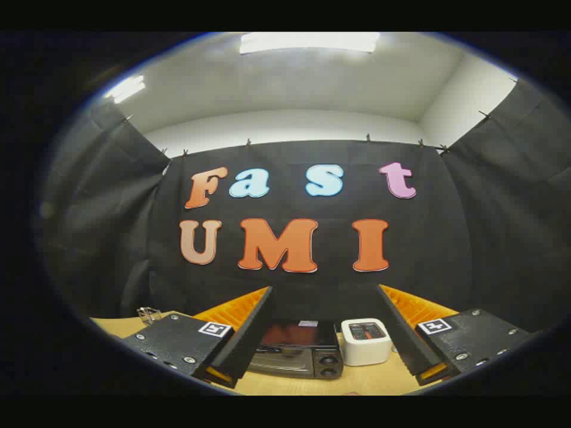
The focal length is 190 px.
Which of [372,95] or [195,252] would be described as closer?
[195,252]

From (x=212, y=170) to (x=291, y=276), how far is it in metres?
0.874

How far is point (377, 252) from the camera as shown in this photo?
818mm

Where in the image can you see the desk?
(319, 386)

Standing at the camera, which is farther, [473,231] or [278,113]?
[278,113]

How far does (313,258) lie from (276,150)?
76.0 centimetres

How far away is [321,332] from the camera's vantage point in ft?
1.483

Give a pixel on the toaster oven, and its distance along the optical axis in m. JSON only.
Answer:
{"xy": [295, 351], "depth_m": 0.350}

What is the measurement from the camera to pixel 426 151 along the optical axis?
949 millimetres

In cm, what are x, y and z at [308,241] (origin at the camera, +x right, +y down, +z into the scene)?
(10.9, 14.6, 90.4)

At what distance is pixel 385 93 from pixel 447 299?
7.196 ft

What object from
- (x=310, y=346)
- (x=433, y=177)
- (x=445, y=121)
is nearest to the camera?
(x=310, y=346)

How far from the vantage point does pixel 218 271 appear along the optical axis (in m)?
0.942

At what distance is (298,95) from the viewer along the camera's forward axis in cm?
170.8

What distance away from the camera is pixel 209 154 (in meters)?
1.240

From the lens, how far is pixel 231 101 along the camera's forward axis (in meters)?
1.798

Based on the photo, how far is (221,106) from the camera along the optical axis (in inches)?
73.02

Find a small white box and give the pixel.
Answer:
(366,342)

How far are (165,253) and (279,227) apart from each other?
76.2 cm

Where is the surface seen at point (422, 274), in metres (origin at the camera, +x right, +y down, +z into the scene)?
(0.650, 0.339, 0.728)
